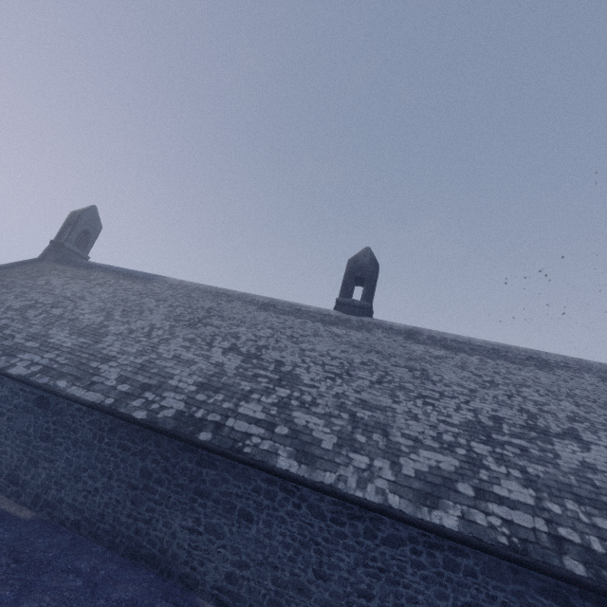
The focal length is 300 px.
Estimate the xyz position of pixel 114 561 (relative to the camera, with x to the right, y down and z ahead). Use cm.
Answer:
(-430, 587, 689)

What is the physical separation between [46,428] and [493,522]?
1153 centimetres

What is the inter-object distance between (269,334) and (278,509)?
6.93 m

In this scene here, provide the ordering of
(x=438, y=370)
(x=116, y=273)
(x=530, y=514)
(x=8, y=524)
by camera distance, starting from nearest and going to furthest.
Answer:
(x=530, y=514)
(x=8, y=524)
(x=438, y=370)
(x=116, y=273)

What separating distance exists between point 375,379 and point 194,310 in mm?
8809

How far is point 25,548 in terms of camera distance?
6504 millimetres

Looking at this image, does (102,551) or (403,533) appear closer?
(403,533)

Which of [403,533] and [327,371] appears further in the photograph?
[327,371]

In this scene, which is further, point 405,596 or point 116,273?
point 116,273

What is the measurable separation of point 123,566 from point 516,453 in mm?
9827

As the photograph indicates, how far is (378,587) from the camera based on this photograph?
6043mm

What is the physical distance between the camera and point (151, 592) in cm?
631

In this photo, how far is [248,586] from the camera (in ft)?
21.2

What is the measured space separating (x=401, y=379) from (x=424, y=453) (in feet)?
10.4

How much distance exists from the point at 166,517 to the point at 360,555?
4.56 metres

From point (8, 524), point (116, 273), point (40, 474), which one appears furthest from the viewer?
point (116, 273)

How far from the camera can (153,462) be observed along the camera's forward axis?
7.77 meters

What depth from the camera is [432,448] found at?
25.8ft

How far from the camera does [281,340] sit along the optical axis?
1250 cm

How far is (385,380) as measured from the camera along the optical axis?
10523mm

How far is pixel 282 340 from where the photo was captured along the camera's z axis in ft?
41.0

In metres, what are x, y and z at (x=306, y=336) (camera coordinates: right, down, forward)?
(0.14, 1.40, 13.02)

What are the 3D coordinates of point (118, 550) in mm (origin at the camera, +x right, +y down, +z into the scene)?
(-4386, 5845, 7180)
